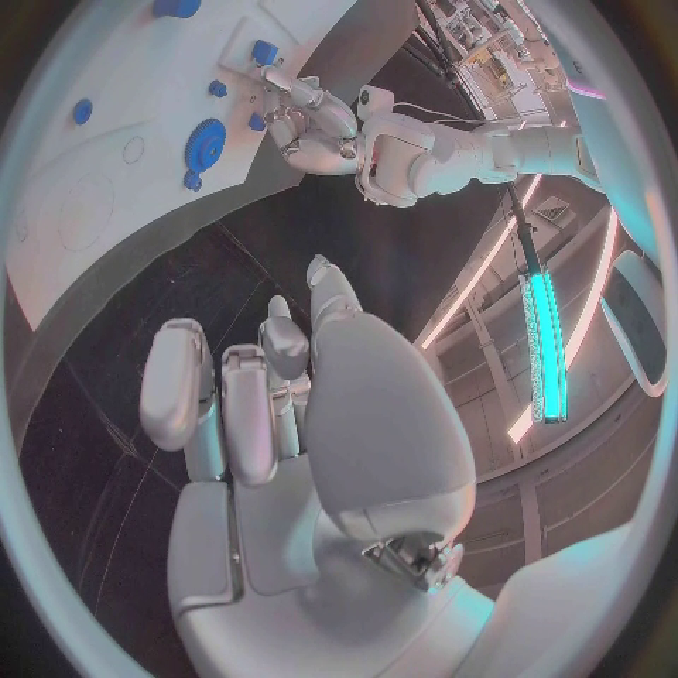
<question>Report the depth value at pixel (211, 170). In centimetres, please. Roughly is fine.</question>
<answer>21 cm</answer>
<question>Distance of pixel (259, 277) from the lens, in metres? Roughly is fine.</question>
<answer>0.79 m</answer>
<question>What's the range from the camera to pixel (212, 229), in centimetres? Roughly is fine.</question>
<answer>63 cm</answer>
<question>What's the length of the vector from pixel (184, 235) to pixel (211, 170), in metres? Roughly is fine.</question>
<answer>0.10 m</answer>
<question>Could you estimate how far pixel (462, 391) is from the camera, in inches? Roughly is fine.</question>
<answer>94 in</answer>
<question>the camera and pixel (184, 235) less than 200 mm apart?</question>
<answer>No</answer>
